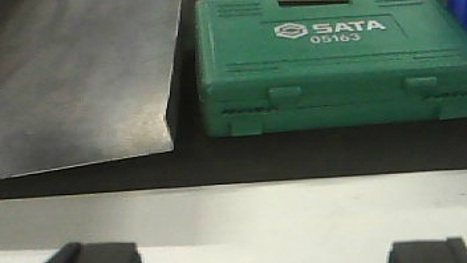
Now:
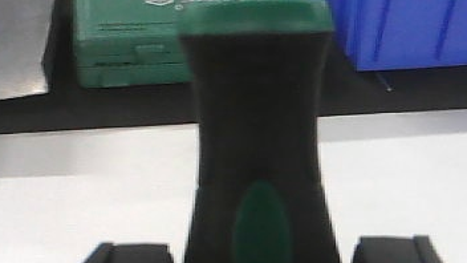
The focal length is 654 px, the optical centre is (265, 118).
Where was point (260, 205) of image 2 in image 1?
moved
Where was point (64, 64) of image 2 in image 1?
[188, 110]
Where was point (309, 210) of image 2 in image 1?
moved
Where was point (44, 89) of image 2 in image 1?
[168, 146]
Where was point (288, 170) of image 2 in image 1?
moved
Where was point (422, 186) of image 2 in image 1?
out of view
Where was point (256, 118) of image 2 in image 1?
moved
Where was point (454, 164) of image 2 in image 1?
out of view
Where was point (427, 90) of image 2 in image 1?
out of view
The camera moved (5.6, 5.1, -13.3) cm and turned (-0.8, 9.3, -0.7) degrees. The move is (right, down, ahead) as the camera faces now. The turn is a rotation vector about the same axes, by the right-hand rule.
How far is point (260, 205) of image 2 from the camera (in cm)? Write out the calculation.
In image 1: it moved, so can't triangulate
Estimated depth ≈ 10.0 cm
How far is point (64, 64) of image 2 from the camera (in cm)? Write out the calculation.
In image 1: (188, 110)
Lens distortion: small
Without the rotation = (188, 110) rotated by (0.8, -9.3, 0.7) degrees = (77, 99)
Parallax in y = 99 - 64 = 35 px
Pixels from centre = 99 - 118 = -19 px
Depth = (focal length · move down - pixels from centre · move ahead) / parallax = (654 · 5.1 - (-19) · (-13.3)) / 35 = (3335.4 - 252.7) / 35 = 3082.7 / 35 = 88.1 cm
